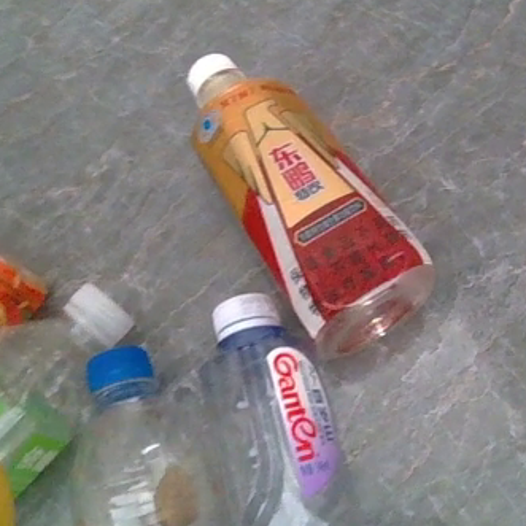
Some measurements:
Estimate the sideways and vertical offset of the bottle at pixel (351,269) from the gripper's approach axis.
The in-plane displacement from the gripper axis to the bottle at pixel (351,269) amounts to 1.4 centimetres to the right and 5.2 centimetres down.
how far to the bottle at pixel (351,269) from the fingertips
From the fingertips, the distance to the bottle at pixel (351,269) comes to 18.2 centimetres.
